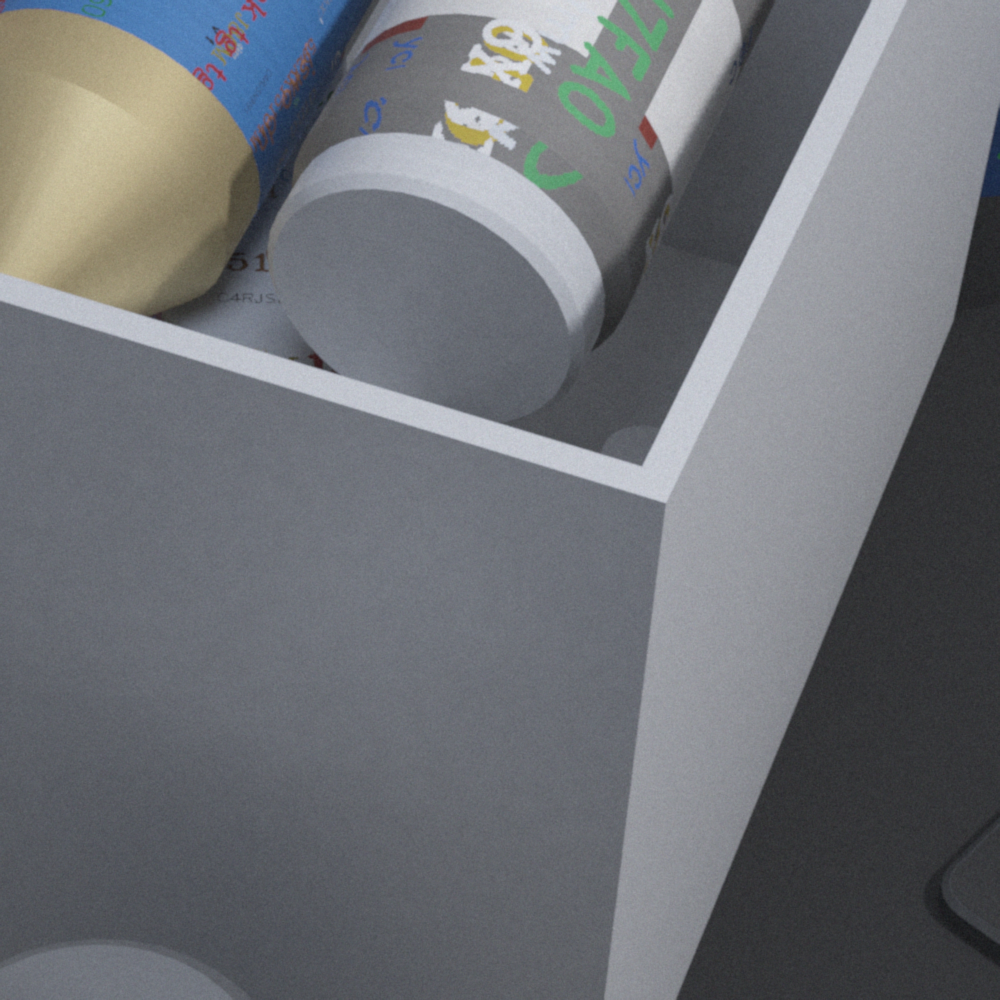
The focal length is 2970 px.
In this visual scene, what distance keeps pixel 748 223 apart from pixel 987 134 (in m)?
0.079

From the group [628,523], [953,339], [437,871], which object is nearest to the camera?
[628,523]

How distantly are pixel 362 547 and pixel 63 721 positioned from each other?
0.092 m

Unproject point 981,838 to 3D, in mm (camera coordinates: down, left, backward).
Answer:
(76, -108, -669)

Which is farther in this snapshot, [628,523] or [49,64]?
[49,64]

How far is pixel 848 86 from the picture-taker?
20.20 inches

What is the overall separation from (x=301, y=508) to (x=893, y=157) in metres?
0.164

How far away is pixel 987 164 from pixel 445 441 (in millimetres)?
349

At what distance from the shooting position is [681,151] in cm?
56.4

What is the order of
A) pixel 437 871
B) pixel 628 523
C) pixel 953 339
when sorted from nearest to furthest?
pixel 628 523 → pixel 437 871 → pixel 953 339

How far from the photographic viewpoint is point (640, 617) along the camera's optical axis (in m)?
0.462

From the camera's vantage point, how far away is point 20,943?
59.9cm

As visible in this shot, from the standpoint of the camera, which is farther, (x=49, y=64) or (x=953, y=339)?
(x=953, y=339)

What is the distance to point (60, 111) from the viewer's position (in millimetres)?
555

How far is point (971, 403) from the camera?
30.59 inches

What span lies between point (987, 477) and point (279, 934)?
0.272 meters

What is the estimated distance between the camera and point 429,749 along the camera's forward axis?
0.505m

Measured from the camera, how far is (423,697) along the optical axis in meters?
0.496

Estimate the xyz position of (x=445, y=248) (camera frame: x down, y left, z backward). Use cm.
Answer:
(-4.5, 1.0, -53.1)

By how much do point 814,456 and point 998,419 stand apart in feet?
0.619

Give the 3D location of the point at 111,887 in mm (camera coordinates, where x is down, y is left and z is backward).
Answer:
(74, 75, -572)

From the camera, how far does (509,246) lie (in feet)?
1.722

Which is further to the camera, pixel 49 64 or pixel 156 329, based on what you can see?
pixel 49 64
